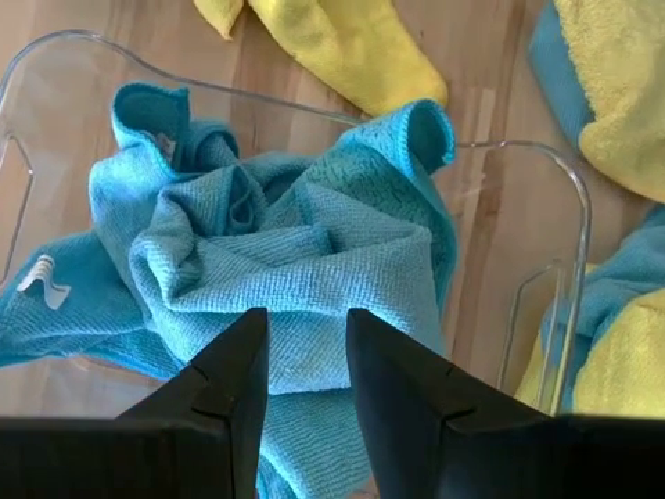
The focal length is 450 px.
Query: I need the approach-axis distance from the fingertips to the limp blue towel at pixel [306, 237]. Use mm. No need to be exact. Tell me briefly.
Result: That'd be 86 millimeters.
Query: Lining up with the teal cloth at pixel [547, 50] — what's the left/right and up/down move for the gripper in mm? No need to be exact. Tell me briefly.
Result: Shift it 170 millimeters to the right and 81 millimeters up.
Query: I need the approach-axis distance from the fingertips to the light blue towel at pixel [661, 258]. Use mm. No need to be exact. Tell me briefly.
Result: Around 155 millimeters forward.
Query: Does reaching the yellow towel at pixel [344, 36] mean moving the hand left or right? Tell me briefly.
Result: That's right.
